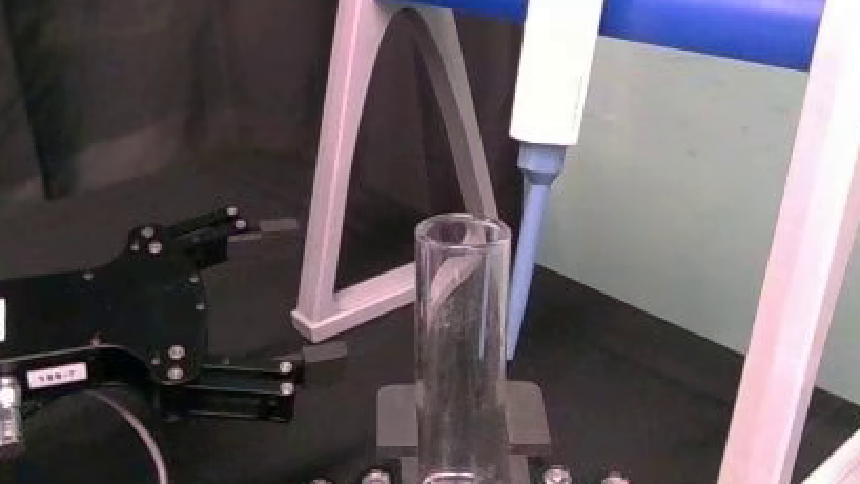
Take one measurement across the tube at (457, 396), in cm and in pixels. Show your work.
True size ≈ 1.5 cm
Endpoints: (417, 396), (503, 396)
Size in pixels = 503 − 417 = 86 px
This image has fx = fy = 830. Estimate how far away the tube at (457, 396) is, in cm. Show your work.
Depth = focal length × true size / size in pixels = 830 × 1.5 / 86 = 14.5 cm
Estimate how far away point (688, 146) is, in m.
0.819
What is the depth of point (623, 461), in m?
0.406
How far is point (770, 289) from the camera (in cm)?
28.3
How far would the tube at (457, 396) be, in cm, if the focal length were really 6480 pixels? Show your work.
Depth = focal length × true size / size in pixels = 6480 × 1.5 / 86 = 113.0 cm
